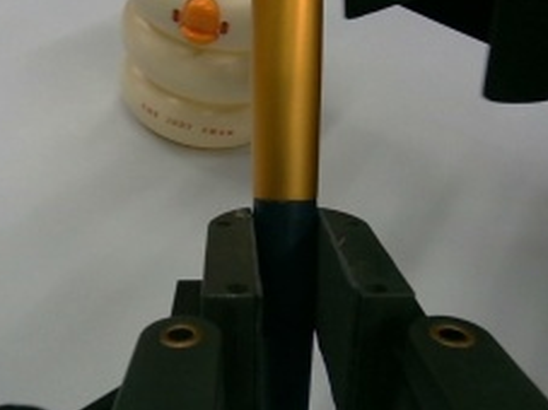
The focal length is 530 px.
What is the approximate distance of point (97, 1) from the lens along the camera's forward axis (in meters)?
0.400

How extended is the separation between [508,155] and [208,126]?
23.1 cm

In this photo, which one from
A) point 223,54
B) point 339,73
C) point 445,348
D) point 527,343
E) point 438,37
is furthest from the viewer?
point 438,37

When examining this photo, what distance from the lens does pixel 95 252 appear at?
0.801ft

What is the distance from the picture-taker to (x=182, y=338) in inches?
2.62

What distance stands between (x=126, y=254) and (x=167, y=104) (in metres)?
0.085

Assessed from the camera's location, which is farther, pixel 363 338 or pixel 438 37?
pixel 438 37

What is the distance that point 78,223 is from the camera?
0.252 metres

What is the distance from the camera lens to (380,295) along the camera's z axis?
0.070 metres

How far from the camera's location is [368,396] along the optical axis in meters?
0.071

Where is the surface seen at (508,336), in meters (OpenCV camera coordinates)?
(0.120, 0.068, 0.274)

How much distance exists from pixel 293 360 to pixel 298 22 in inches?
2.28

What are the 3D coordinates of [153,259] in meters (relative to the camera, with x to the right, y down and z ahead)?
(-0.059, 0.026, 0.250)

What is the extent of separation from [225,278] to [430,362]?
2.9 centimetres

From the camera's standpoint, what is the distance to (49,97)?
0.309 metres

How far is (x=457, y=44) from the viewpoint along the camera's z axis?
0.497m

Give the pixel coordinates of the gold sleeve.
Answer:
[286, 73]

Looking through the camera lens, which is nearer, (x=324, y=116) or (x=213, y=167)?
(x=213, y=167)
